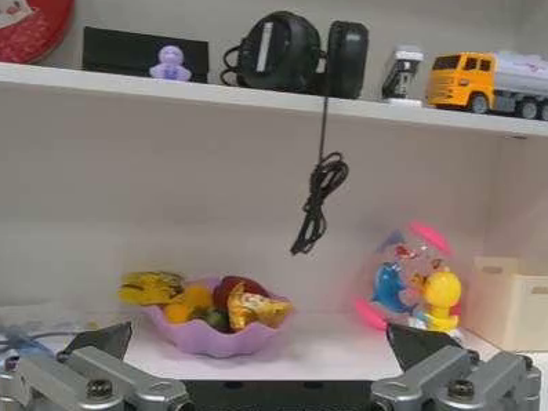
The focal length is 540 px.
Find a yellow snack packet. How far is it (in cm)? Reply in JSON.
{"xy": [151, 286], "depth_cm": 74.9}
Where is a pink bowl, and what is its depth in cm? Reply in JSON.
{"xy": [214, 331], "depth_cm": 66.1}
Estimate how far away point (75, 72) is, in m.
0.545
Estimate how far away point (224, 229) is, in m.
0.865
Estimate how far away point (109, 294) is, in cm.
83.6
